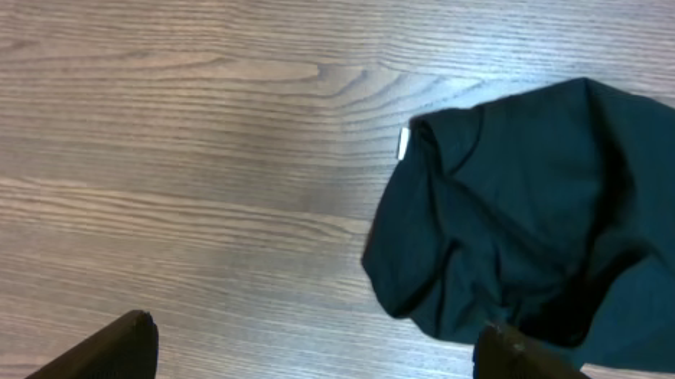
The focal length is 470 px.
quick q: the point at (512, 368) farther from cam than the point at (648, 69)?
Answer: no
Length of the straight line joining the point at (110, 48) and the point at (512, 368)?
Answer: 16in
Give me the depth of the point at (204, 136).
Answer: 15in
